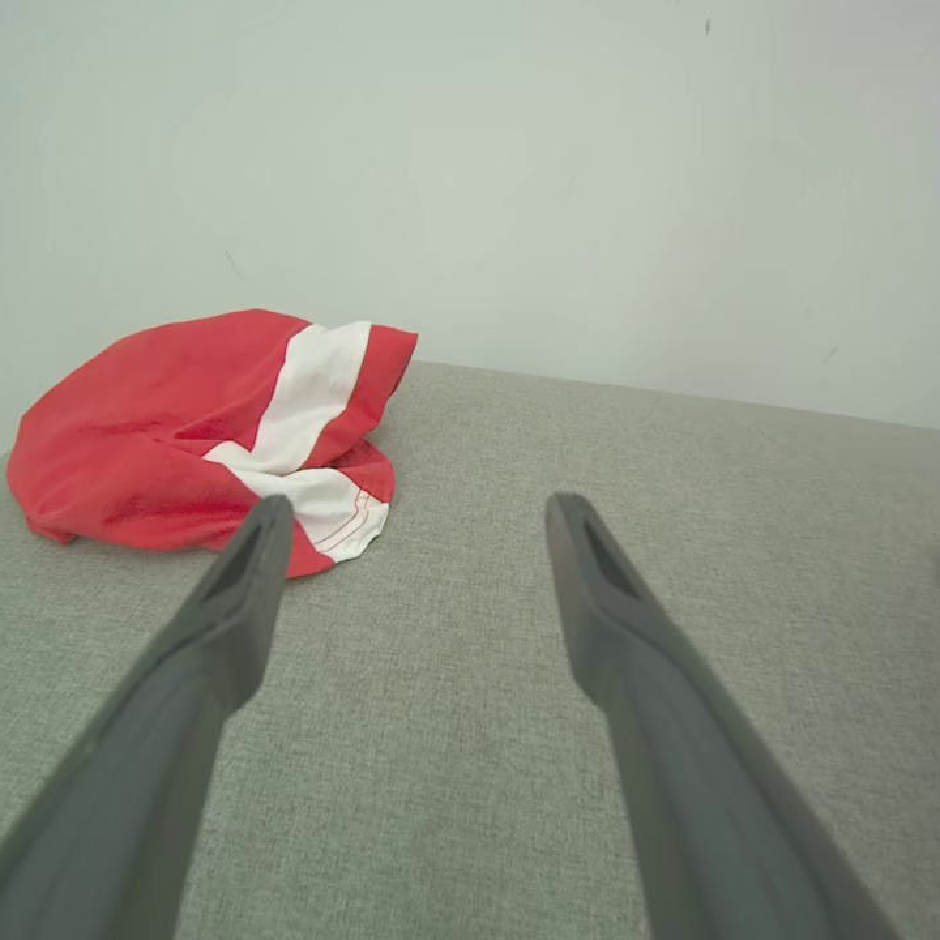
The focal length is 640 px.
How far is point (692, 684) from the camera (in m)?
0.075
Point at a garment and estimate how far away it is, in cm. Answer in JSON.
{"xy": [217, 415], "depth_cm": 29.9}
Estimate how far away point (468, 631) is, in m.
0.243
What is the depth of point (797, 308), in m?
0.566
